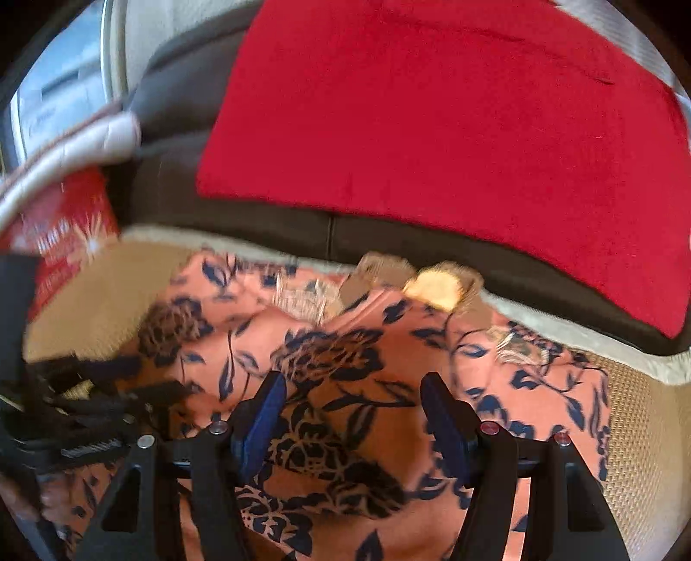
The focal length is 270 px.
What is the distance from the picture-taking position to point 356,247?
0.32 meters

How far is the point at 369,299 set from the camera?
22.8 centimetres

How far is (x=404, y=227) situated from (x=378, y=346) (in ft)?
0.56

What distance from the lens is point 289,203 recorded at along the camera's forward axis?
1.055ft

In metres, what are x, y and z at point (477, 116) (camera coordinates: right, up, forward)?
(0.148, 0.215, 0.228)

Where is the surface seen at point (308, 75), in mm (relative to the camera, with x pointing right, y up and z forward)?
(-56, 310, 263)

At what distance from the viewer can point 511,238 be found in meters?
0.25

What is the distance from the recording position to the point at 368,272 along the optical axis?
0.886ft

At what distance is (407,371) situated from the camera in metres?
0.16

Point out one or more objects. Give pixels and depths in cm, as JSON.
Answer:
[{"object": "garment", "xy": [389, 367], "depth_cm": 16.3}]

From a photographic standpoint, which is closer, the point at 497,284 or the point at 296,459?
the point at 296,459

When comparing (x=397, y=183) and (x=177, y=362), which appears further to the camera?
(x=397, y=183)

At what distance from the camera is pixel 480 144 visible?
23.6 cm

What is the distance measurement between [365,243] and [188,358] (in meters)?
0.23

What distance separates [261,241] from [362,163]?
176 millimetres

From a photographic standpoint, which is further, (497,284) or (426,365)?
(497,284)

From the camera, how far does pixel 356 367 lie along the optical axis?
167mm

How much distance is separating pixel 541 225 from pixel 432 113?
181 millimetres
